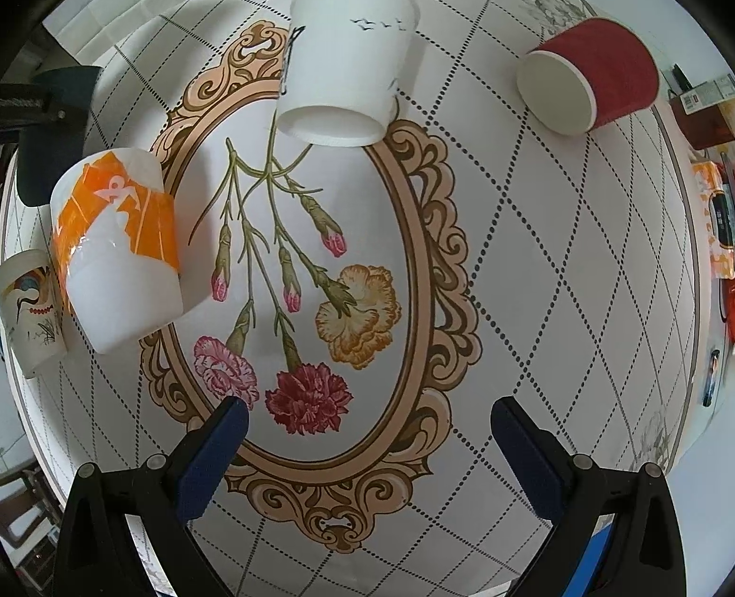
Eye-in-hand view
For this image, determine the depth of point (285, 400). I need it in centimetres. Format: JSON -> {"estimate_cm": 15.9}
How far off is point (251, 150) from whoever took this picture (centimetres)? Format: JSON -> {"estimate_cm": 14.2}
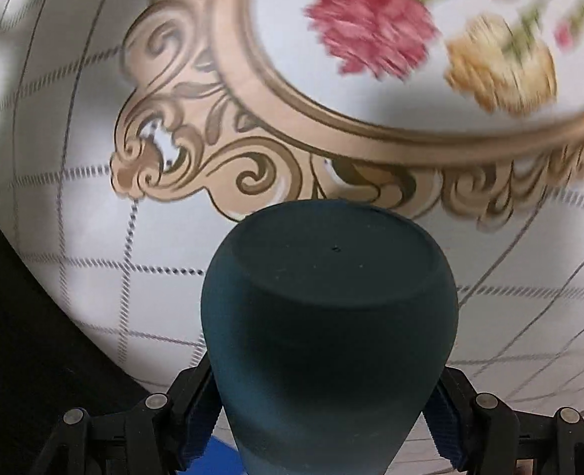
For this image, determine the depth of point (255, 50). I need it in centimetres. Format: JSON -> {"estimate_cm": 10.4}
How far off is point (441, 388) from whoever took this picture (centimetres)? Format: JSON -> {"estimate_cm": 7.7}
